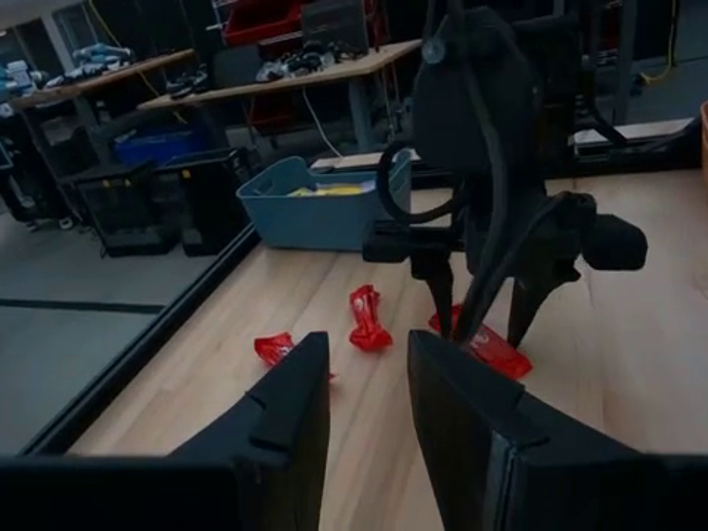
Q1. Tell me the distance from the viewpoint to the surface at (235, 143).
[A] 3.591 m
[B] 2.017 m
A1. [A]

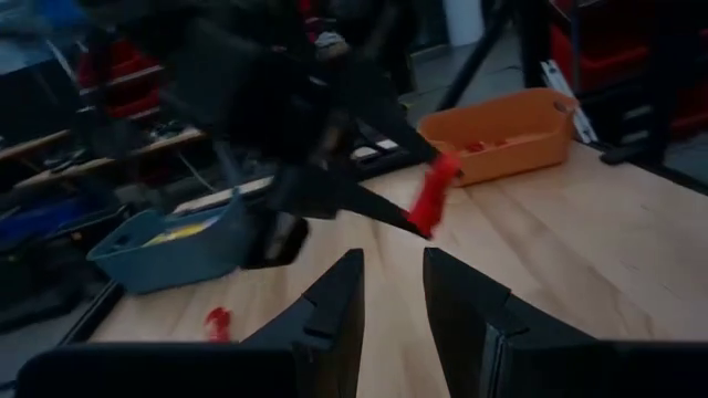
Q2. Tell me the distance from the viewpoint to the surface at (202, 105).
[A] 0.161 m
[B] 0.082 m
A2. [A]

